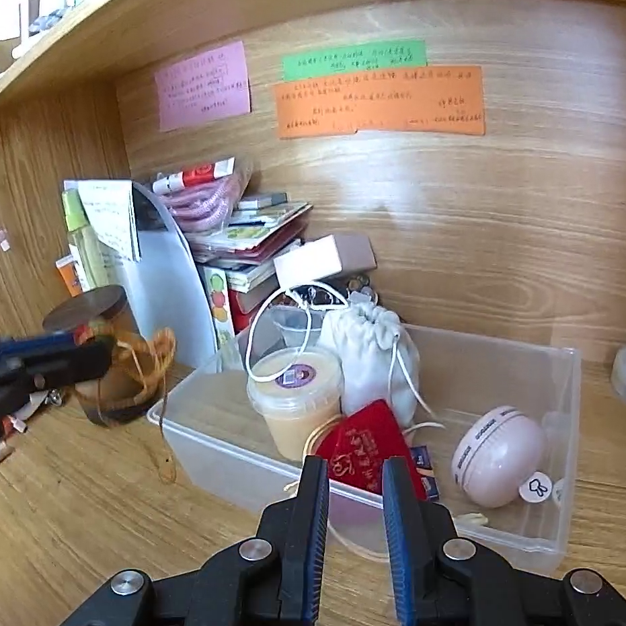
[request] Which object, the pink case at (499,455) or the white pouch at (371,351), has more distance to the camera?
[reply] The white pouch is further.
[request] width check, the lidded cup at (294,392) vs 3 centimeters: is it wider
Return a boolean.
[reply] True
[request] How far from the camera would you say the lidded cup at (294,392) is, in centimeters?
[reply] The depth is 27.5 centimeters.
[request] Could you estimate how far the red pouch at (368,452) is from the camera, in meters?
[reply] Its depth is about 0.260 meters.
